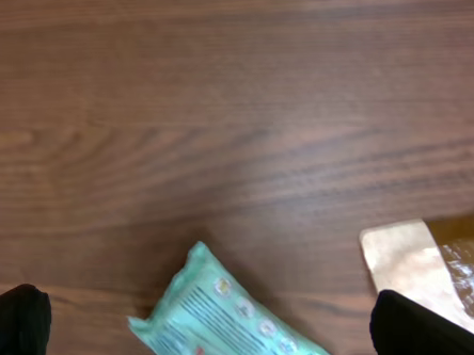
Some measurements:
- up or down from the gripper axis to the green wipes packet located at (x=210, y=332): down
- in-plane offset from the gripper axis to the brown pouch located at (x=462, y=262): 163 millimeters right, 69 millimeters down
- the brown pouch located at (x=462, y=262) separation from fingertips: 205 millimeters
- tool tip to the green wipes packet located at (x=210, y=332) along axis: 88 millimeters
